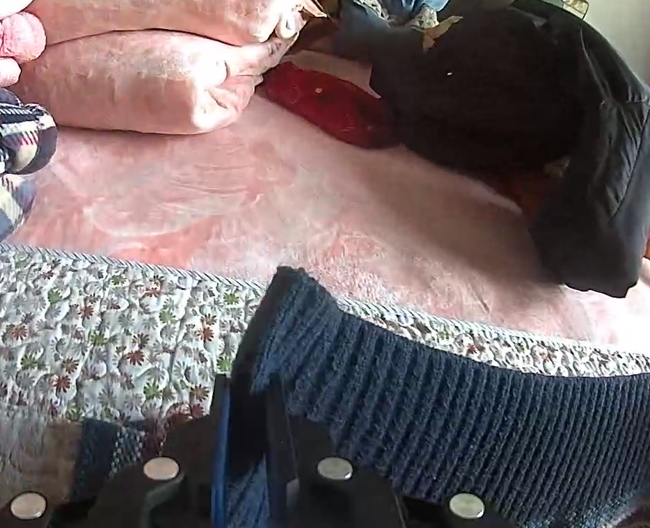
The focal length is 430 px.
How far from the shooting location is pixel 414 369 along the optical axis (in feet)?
0.466

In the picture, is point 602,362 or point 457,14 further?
point 457,14

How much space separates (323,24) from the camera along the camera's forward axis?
901 mm

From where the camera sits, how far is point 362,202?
0.526 metres

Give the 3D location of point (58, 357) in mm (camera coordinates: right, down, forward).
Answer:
(-192, 68, 262)

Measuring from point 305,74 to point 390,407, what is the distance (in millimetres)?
698

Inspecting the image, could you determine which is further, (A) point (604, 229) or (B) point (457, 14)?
(B) point (457, 14)

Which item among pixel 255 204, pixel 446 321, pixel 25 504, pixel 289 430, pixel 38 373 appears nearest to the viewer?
pixel 25 504

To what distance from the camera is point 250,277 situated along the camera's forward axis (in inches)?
15.07

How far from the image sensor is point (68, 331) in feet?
0.917

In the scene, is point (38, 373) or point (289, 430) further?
point (38, 373)

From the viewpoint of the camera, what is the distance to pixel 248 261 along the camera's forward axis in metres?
0.397

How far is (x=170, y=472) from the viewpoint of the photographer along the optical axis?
0.231 feet

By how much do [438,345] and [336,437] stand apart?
0.909 ft

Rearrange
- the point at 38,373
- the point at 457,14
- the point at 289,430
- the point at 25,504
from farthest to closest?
the point at 457,14
the point at 38,373
the point at 289,430
the point at 25,504

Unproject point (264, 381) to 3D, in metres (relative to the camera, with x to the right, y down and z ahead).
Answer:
(-0.018, 0.036, 0.125)

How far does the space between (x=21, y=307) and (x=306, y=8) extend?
2.122ft

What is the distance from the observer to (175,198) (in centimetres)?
43.9

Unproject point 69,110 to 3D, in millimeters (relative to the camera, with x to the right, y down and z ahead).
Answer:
(-312, -201, 445)

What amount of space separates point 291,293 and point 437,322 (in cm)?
28.4

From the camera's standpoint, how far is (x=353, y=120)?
0.651m

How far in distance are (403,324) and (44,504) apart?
1.151 ft
